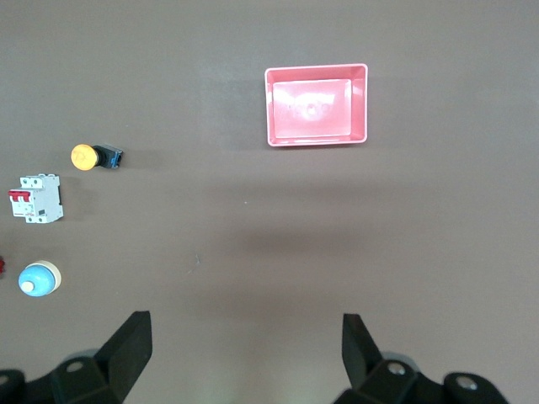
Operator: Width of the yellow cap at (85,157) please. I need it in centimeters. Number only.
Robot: 3.7
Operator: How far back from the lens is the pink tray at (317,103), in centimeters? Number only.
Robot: 52.4
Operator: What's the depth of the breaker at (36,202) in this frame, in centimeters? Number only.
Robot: 51.5
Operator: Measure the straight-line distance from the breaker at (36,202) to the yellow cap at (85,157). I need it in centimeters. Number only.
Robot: 12.7
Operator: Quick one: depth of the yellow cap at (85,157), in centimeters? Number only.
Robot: 47.7
